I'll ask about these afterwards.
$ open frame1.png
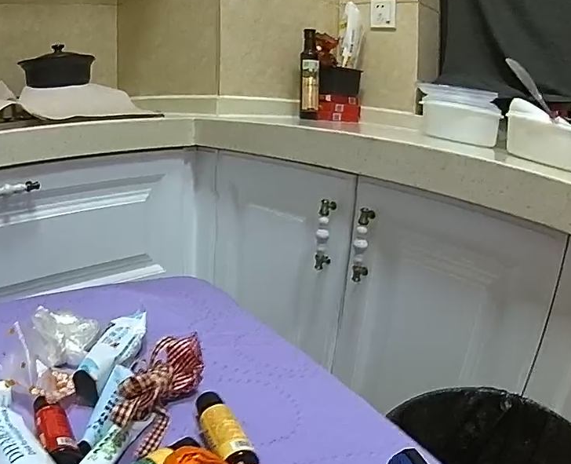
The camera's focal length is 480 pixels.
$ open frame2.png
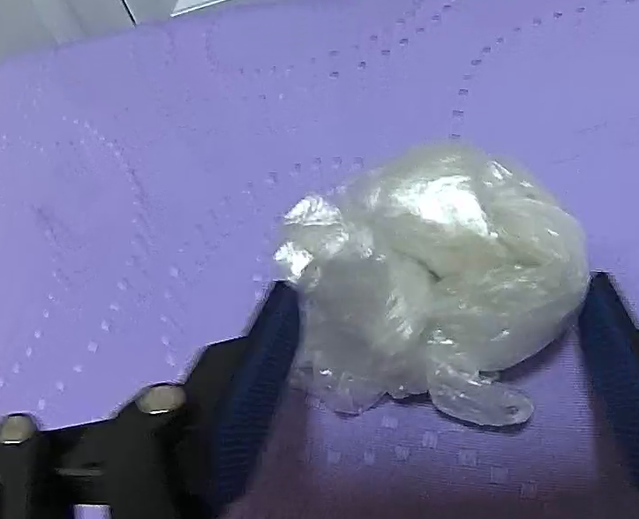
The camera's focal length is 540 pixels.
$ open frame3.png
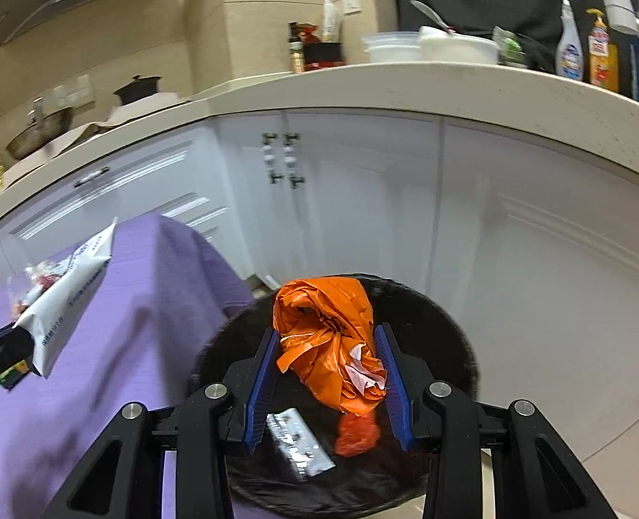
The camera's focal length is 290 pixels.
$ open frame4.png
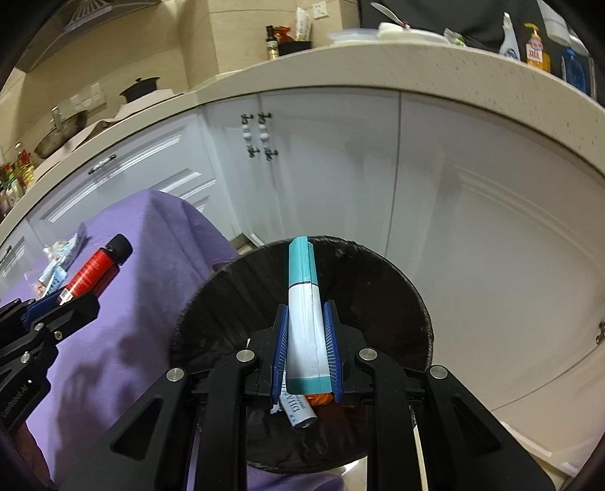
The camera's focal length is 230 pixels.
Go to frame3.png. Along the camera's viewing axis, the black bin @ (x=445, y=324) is 272 mm out.
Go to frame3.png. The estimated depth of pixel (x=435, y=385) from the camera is 75 mm.
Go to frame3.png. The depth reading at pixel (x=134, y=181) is 713 mm.
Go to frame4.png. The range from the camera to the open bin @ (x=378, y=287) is 275 mm.
